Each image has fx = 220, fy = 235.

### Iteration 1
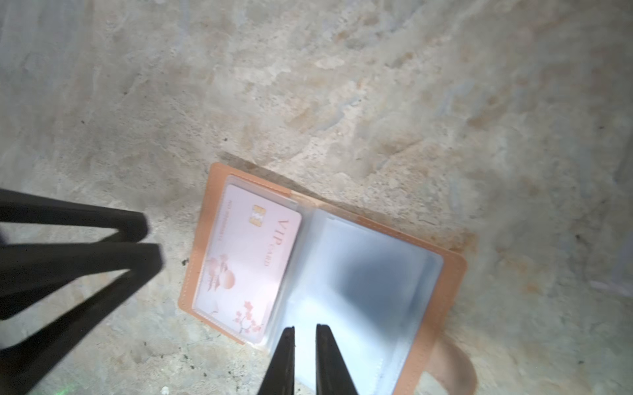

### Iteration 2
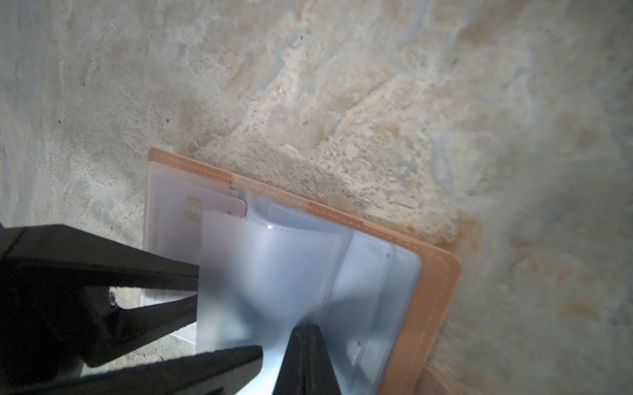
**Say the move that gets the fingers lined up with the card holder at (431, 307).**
1.8 inches right, 1.0 inches up

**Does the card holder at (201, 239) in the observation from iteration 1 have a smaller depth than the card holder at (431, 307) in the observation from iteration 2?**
No

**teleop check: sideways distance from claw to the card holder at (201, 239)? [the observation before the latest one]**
3.0 inches left

